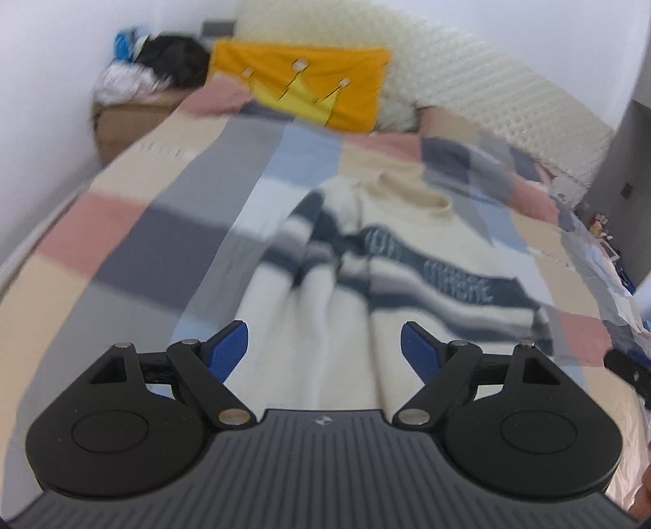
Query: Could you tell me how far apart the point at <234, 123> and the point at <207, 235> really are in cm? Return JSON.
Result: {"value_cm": 43.6}
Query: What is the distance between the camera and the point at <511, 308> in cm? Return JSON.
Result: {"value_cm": 43.8}
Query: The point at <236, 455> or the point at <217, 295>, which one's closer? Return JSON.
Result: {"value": "point at <236, 455>"}
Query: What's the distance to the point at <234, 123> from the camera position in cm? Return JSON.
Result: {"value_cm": 74.2}
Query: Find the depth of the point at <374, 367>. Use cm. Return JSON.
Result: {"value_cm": 33.0}
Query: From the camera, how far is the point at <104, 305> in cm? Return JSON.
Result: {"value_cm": 31.4}
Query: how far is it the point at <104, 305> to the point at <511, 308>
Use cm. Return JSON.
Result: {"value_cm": 60.2}
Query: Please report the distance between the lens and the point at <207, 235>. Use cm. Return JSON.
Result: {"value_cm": 45.2}
